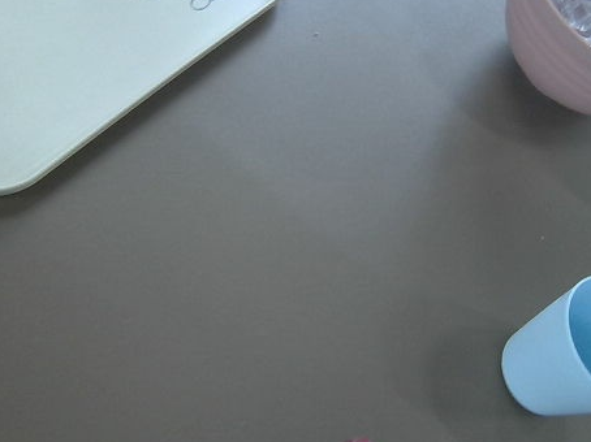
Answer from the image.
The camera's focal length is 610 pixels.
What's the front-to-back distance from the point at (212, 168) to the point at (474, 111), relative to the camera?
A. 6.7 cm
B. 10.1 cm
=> B.
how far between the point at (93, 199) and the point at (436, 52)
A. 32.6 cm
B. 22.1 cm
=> A.
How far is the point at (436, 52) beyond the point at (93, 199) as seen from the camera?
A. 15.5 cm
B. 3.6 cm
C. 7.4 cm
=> A.
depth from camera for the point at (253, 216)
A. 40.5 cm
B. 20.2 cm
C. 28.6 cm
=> A.
